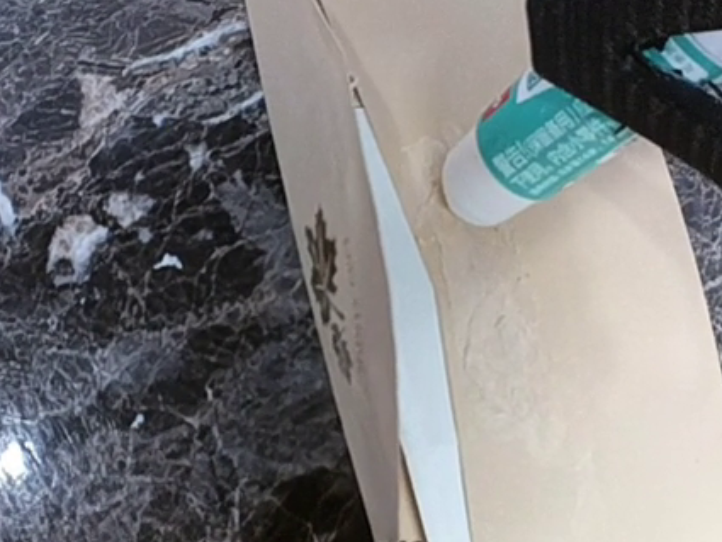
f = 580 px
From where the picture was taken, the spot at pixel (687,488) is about 5.6 in away.
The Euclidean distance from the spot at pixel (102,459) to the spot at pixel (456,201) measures 3.8 in.
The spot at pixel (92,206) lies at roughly 4.8 in from the camera.
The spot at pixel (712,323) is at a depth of 6.0 in.
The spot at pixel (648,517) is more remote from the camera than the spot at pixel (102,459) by 0.9 in.
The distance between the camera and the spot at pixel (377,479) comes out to 4.7 in.
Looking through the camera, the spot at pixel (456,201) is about 5.1 in away.
